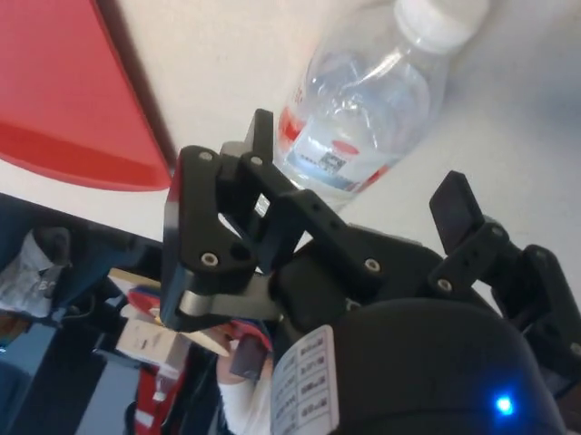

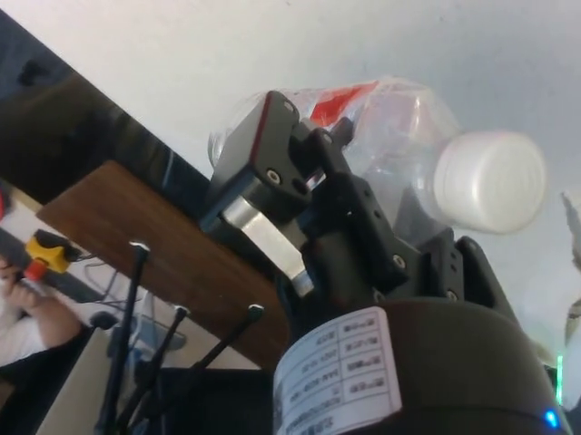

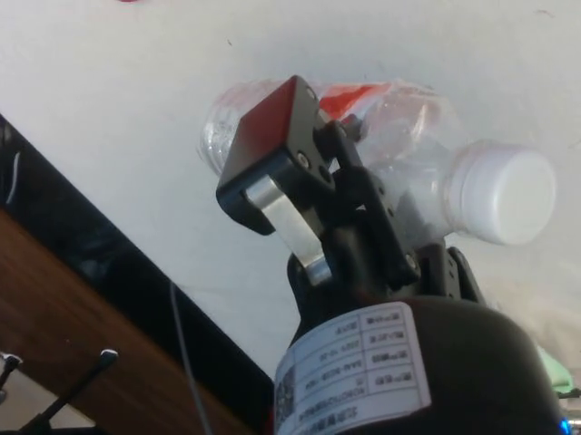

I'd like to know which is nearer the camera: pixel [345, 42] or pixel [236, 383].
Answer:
It's pixel [345, 42].
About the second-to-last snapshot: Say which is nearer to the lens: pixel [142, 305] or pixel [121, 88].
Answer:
Pixel [121, 88] is nearer the lens.
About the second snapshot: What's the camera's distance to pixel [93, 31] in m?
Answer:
0.57 metres from the camera.
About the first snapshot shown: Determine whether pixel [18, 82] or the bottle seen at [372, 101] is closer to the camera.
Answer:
Going with the bottle seen at [372, 101].
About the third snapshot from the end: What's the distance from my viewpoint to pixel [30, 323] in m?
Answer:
Roughly 3.17 metres from the viewpoint.
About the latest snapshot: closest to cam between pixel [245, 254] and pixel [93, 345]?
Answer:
pixel [245, 254]
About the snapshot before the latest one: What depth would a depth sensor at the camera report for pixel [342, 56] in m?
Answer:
0.48 metres from the camera.
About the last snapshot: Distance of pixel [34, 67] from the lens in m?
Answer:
Close to 0.55 metres.
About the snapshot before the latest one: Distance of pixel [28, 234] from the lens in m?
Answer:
It's 1.29 metres away.
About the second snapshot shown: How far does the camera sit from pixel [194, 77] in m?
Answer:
That's 0.57 metres.
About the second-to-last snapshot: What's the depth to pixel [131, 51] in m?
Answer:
Somewhere near 0.57 metres.
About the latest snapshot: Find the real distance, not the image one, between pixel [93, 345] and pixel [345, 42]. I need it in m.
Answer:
Just about 0.79 metres.
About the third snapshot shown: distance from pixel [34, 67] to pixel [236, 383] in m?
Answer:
The distance is about 0.67 metres.
